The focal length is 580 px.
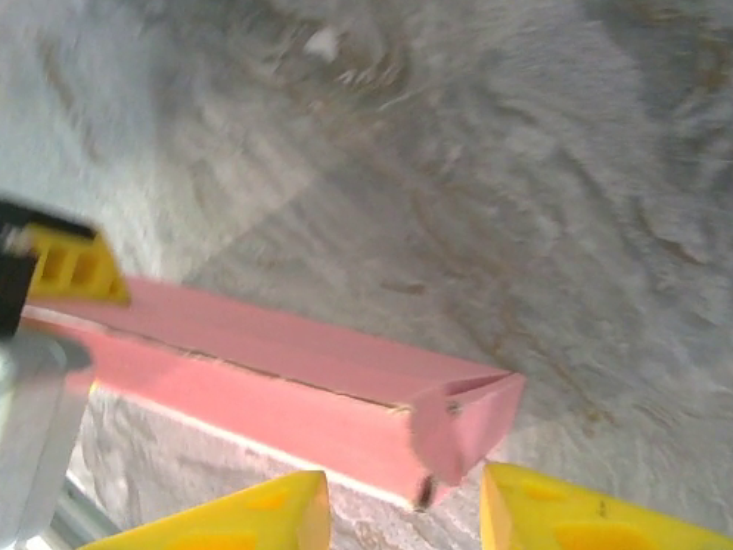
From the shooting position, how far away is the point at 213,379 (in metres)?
0.158

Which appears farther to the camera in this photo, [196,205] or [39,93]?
[39,93]

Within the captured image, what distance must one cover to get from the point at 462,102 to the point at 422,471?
0.206 m

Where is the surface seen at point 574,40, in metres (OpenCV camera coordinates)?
(0.100, -0.113, 0.271)

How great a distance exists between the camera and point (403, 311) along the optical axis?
0.283 metres

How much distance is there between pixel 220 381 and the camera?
0.157 meters

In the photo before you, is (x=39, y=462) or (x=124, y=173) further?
(x=124, y=173)

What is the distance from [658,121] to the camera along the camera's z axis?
0.824 feet

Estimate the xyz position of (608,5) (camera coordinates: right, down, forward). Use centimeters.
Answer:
(11.6, -12.9, 26.8)

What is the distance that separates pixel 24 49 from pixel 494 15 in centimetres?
33.7

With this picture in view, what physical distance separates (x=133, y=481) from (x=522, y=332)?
0.758 ft

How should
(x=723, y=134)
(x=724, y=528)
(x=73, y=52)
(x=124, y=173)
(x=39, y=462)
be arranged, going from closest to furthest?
(x=39, y=462) < (x=724, y=528) < (x=723, y=134) < (x=124, y=173) < (x=73, y=52)

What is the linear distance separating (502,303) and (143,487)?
0.729ft

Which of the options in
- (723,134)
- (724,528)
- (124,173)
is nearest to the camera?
(724,528)

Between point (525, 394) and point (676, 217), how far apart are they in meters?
0.102

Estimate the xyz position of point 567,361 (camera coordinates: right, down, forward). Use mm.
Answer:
(89, 39, 250)

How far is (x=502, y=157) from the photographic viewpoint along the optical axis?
276mm

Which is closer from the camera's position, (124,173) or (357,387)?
(357,387)

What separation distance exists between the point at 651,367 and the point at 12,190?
1.340 feet

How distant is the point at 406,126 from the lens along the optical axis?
298mm

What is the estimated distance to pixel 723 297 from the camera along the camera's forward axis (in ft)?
0.756

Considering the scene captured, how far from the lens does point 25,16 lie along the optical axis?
1.396 feet

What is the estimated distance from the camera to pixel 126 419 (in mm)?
336
